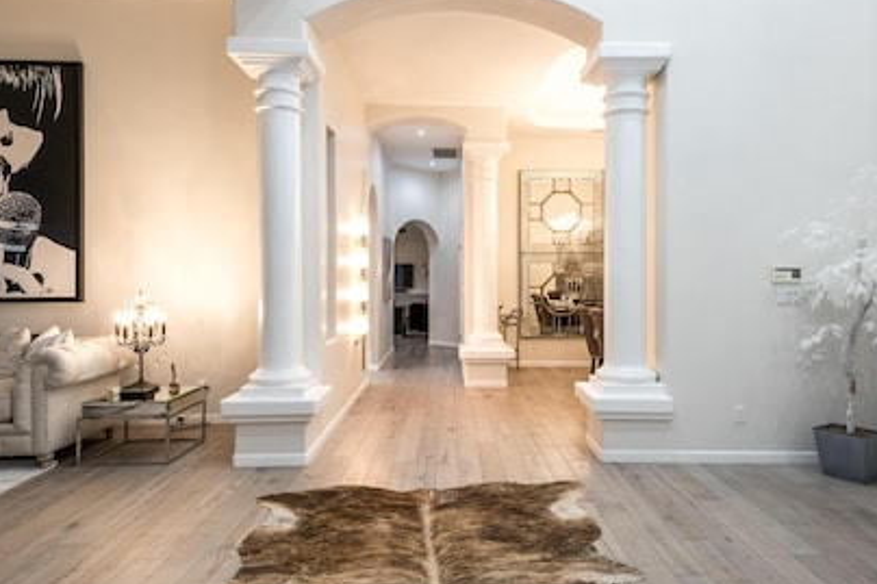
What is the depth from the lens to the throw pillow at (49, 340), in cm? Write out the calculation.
Edges: (26, 351), (74, 335)
Real size parallel to the image plane ≈ 34.3 cm
Apparent size = √((74 - 26)² + (351 - 335)²) = 51 px
Focal length ≈ 680 px
Distance = focal length × real size / apparent size = 680 × 34.3 / 51 = 457.3 cm
